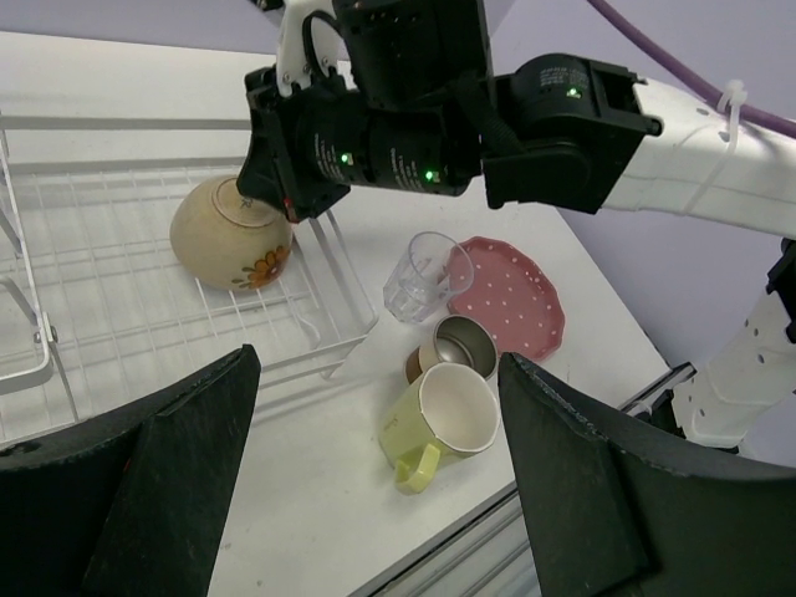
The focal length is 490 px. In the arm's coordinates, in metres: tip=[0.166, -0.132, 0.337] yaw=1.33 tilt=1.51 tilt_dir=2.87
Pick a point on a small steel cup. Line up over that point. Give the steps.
Small steel cup: pixel (460, 341)
Going straight down, the gripper lands at: (207, 534)
Gap right in the image ≈ 0.222 m
Gap up in the image ≈ 0.213 m
Image right, in the arm's axes = (cos(yaw), sin(yaw)) = (cos(1.33), sin(1.33)) = (0.238, 0.971)
Image up, in the arm's axes = (-sin(yaw), cos(yaw)) = (-0.971, 0.238)
Move = gap right × image right + gap up × image up = 0.222 × (0.238, 0.971) + 0.213 × (-0.971, 0.238) = (-0.154, 0.266) m
New position = tip + move = (0.166, -0.132) + (-0.154, 0.266) = (0.012, 0.134) m
Length of the move = √((-0.154)² + 0.266²) = 0.307 m
Lined up already (within 0.02 m)? 0.307 ≥ 0.02, so no
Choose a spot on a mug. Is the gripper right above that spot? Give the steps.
Mug: pixel (445, 416)
Going straight down, the gripper lands at: (207, 534)
Gap right in the image ≈ 0.184 m
Gap up in the image ≈ 0.110 m
Image right, in the arm's axes = (cos(yaw), sin(yaw)) = (cos(1.33), sin(1.33)) = (0.238, 0.971)
Image up, in the arm's axes = (-sin(yaw), cos(yaw)) = (-0.971, 0.238)
Move = gap right × image right + gap up × image up = 0.184 × (0.238, 0.971) + 0.110 × (-0.971, 0.238) = (-0.063, 0.205) m
New position = tip + move = (0.166, -0.132) + (-0.063, 0.205) = (0.103, 0.073) m
Length of the move = √((-0.063)² + 0.205²) = 0.214 m
Lined up (within 0.02 m)? 0.214 ≥ 0.02, so no
